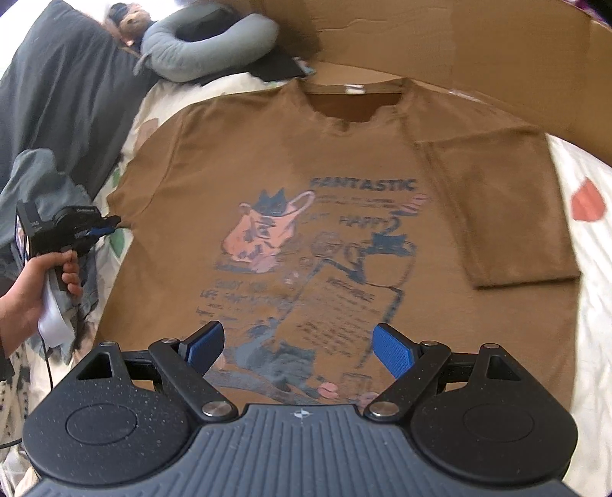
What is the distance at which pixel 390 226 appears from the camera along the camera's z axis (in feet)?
0.88

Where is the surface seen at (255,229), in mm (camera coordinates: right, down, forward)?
(-53, -32, 319)

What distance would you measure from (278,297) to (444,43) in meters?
0.45

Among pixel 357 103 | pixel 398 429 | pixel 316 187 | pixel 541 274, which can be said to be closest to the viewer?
pixel 398 429

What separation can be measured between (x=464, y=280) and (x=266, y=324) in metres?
0.18

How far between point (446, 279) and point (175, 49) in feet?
1.99

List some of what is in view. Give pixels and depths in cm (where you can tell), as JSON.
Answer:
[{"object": "grey neck pillow", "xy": [207, 42], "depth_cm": 41.3}, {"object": "cream patterned sheet", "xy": [597, 275]}, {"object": "brown T-shirt", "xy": [306, 161], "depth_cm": 34.7}, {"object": "dark pillow", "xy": [65, 96]}]

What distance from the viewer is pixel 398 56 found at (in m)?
0.40

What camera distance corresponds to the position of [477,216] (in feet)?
0.80

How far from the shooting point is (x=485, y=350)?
7.7 cm

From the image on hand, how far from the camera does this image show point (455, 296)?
216 mm

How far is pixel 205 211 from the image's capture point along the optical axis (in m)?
0.36

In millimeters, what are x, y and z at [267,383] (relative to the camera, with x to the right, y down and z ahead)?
(-30, 111, 231)

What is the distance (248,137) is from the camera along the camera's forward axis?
41.0 cm

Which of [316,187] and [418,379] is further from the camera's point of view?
[316,187]

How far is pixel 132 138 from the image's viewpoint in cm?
51.4

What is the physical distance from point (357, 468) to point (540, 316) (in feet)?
0.80

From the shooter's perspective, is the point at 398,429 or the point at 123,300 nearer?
the point at 398,429
